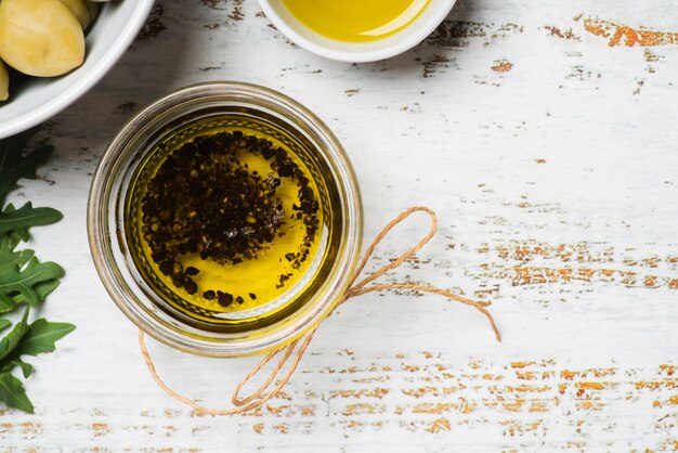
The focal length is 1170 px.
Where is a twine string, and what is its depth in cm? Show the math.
Location: (304, 339)
Edge pixels: (187, 404), (434, 232)
Size in pixels = sqrt((434 - 187)**2 + (404 - 232)**2) = 301 px
Physical size ~ 9.3 cm
Distance from the camera = focal length * physical size / size in pixels = 1170 * 9.3 / 301 = 36.1 cm
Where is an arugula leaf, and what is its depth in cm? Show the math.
Location: (42, 337)
Edge pixels: (14, 352), (72, 324)
Size in pixels = sqrt((72 - 14)**2 + (352 - 324)**2) = 64 px
Physical size ~ 2.0 cm
Distance from the camera = focal length * physical size / size in pixels = 1170 * 2.0 / 64 = 36.6 cm
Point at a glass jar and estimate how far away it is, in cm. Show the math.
Location: (122, 245)
Edge pixels: (131, 119), (313, 325)
Size in pixels = sqrt((313 - 131)**2 + (325 - 119)**2) = 275 px
Physical size ~ 8.0 cm
Distance from the camera = focal length * physical size / size in pixels = 1170 * 8.0 / 275 = 34.0 cm
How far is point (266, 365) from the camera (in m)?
0.370
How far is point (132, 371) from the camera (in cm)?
36.9
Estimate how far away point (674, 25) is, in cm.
36.8
